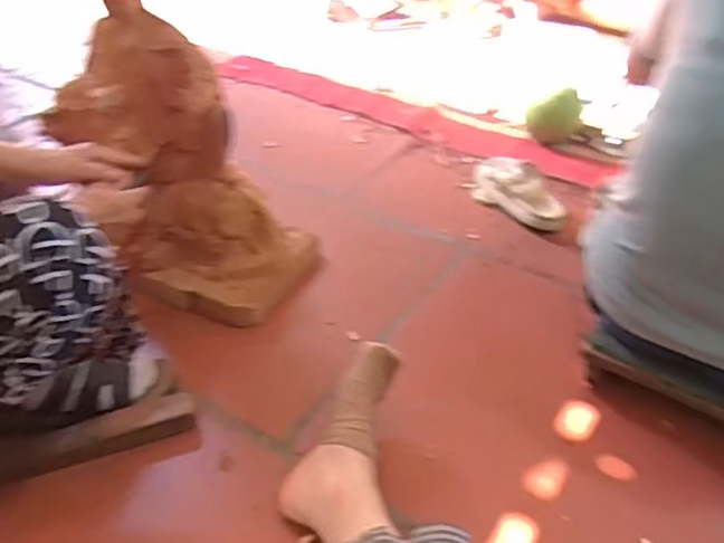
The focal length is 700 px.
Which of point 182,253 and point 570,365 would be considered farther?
point 182,253

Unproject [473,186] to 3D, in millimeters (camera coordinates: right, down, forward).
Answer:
(209, -161, 1314)

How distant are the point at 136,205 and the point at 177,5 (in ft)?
4.676

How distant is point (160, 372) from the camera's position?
930 mm

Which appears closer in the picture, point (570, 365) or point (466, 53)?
point (570, 365)

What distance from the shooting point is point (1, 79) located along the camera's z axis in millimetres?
1767

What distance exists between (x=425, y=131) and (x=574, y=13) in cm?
79.7

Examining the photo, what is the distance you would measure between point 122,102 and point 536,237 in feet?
2.322

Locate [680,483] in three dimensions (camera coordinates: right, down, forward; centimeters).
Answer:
(37.3, 24.8, 81.5)

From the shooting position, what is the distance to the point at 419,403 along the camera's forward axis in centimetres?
87.0

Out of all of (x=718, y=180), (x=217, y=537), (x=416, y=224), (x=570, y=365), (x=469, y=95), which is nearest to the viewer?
(x=718, y=180)

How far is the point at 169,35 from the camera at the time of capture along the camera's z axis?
95.6 cm

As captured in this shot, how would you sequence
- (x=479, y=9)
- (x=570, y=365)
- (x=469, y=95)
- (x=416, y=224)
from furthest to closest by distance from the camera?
(x=479, y=9) → (x=469, y=95) → (x=416, y=224) → (x=570, y=365)

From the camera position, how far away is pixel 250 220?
3.430ft

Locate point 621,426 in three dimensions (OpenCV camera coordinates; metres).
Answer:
(0.329, 0.196, 0.883)

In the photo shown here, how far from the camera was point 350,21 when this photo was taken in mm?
1991

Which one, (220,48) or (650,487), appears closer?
(650,487)

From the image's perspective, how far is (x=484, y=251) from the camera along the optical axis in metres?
1.176

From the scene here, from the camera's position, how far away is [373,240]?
1195mm

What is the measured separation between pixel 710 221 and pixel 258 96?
1173mm

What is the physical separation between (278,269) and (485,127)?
651mm

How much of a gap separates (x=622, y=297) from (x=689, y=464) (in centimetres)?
21.7

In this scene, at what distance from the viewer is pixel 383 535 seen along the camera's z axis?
26.90 inches
